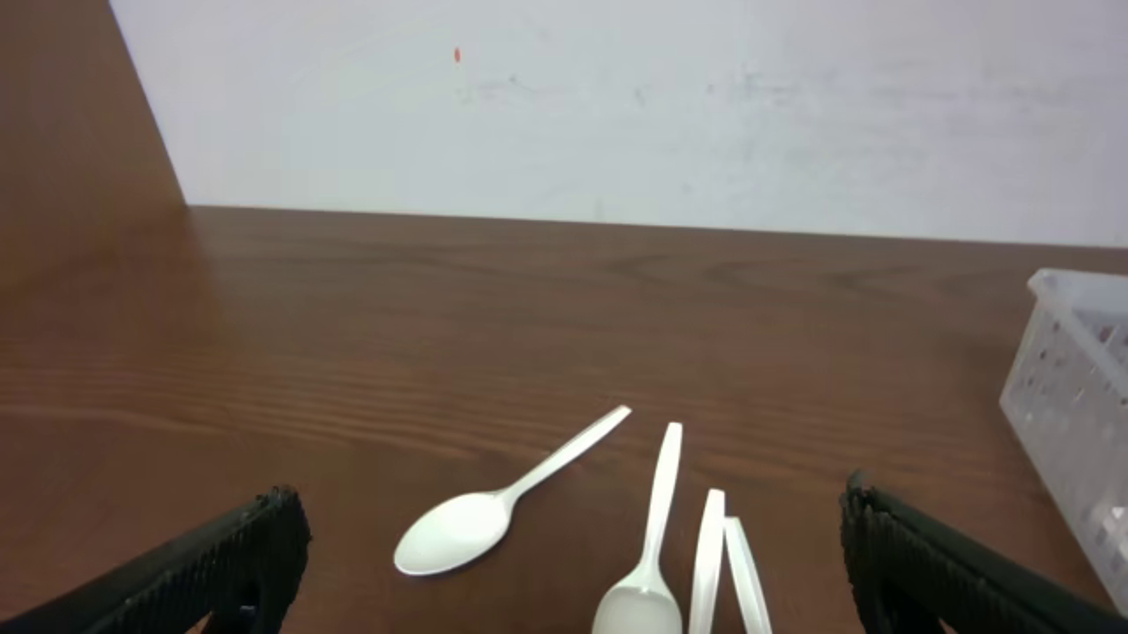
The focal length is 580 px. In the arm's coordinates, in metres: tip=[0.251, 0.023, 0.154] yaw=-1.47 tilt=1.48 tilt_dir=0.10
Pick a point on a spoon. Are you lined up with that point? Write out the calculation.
Spoon: at (460, 529)
Going straight down, the gripper lands: below the picture
Error right in the picture ≈ -0.049 m
Error up in the picture ≈ 0.119 m
Picture right, in the arm's axes = (cos(yaw), sin(yaw)) = (cos(-1.47), sin(-1.47)) = (0.101, -0.995)
Picture up, in the arm's axes = (-sin(yaw), cos(yaw)) = (0.995, 0.101)
Move = error right · picture right + error up · picture up = -0.049 · (0.101, -0.995) + 0.119 · (0.995, 0.101) = (0.113, 0.061) m
Target = tip + move = (0.251, 0.023) + (0.113, 0.061) = (0.364, 0.084) m
Length of the move = √(0.113² + 0.061²) = 0.128 m
Lined up (within 0.02 m)? 0.128 ≥ 0.02, so no
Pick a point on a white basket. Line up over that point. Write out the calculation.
White basket: at (1063, 398)
Going straight down, the gripper lands: below the picture
Error right in the picture ≈ 0.262 m
Error up in the picture ≈ 0.167 m
Picture right, in the arm's axes = (cos(yaw), sin(yaw)) = (cos(-1.47), sin(-1.47)) = (0.101, -0.995)
Picture up, in the arm's axes = (-sin(yaw), cos(yaw)) = (0.995, 0.101)
Move = error right · picture right + error up · picture up = 0.262 · (0.101, -0.995) + 0.167 · (0.995, 0.101) = (0.193, -0.244) m
Target = tip + move = (0.251, 0.023) + (0.193, -0.244) = (0.444, -0.221) m
Length of the move = √(0.193² + (-0.244)²) = 0.311 m
Lined up before moving (within 0.02 m)? 0.311 ≥ 0.02, so no
